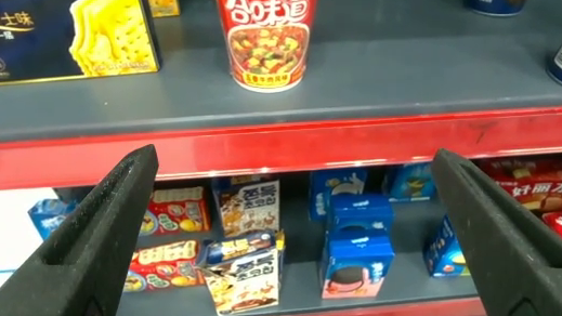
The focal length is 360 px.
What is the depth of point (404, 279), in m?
0.64
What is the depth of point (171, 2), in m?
0.42
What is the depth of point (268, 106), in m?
0.30
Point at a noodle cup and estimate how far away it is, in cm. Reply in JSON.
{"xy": [265, 33], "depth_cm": 27.3}
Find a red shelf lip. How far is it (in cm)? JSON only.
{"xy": [277, 142], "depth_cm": 29.7}
